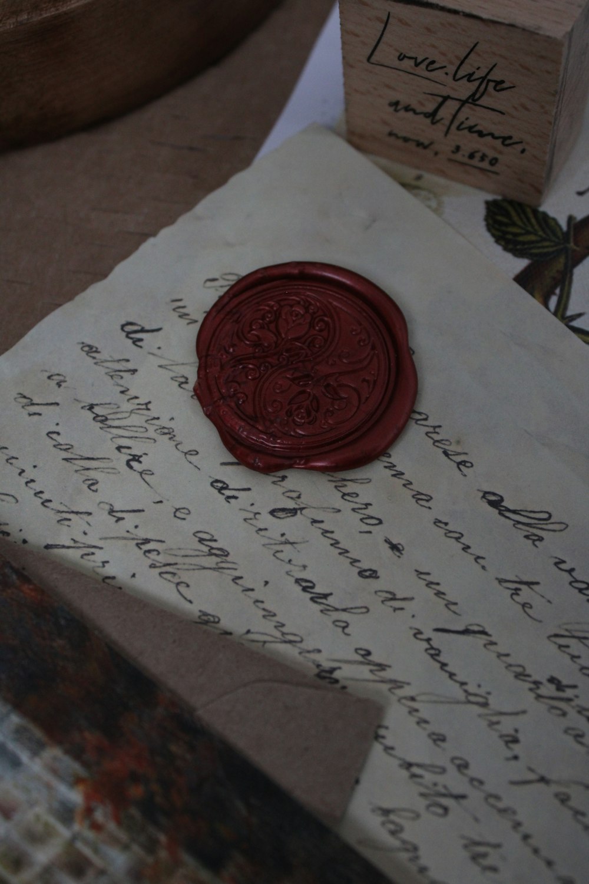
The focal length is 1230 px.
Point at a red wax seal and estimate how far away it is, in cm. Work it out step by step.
Position in the image: (305, 368)
Endpoints: (196, 341), (415, 396)
Apparent size = √((415 - 196)² + (396 - 341)²) = 226 px
Real size ≈ 3.0 cm
Depth = focal length × real size / apparent size = 1230 × 3.0 / 226 = 16.3 cm
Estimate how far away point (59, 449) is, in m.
0.165
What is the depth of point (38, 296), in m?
0.176
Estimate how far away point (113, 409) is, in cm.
16.7
